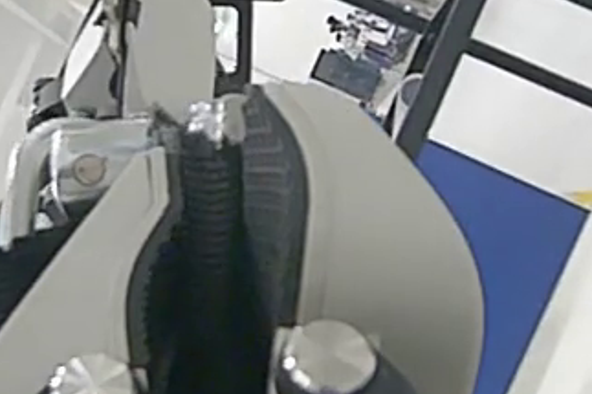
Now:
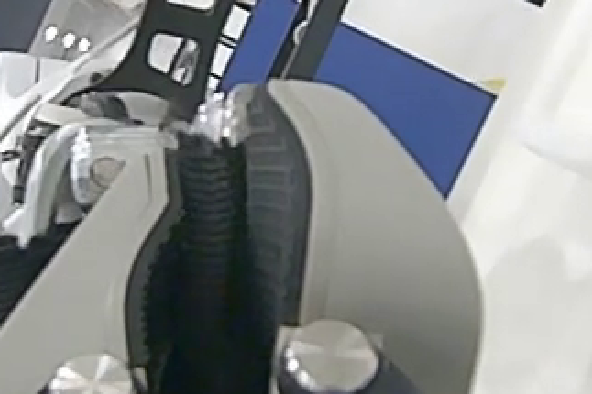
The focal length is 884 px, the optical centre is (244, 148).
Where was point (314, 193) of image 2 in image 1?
moved
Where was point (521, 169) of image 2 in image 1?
out of view
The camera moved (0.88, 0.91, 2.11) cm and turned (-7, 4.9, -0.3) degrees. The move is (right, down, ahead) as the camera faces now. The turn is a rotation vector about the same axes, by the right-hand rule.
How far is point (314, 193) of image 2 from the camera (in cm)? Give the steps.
Same point in image 1: it moved, so can't triangulate
Depth ≈ 10.9 cm
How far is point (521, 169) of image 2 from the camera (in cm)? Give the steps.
Same point in image 1: out of view, so can't triangulate
Depth ≈ 56.6 cm
